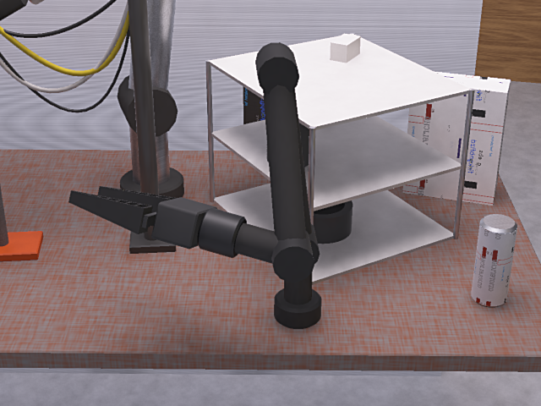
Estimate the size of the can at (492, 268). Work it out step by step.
True size ≈ 14.0 cm
Opposite edges: (488, 306), (499, 214)
Apparent size = √((499 − 488)² + (306 − 214)²) = 93 px
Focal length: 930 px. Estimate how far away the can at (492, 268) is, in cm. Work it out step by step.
Distance = focal length × true size ÷ apparent size = 930 × 14.0 ÷ 93 = 140.0 cm
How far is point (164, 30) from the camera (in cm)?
153.7
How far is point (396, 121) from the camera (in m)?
2.119
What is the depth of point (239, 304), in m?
1.394
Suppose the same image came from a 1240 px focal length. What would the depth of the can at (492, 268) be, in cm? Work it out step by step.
Distance = focal length × true size ÷ apparent size = 1240 × 14.0 ÷ 93 = 186.7 cm
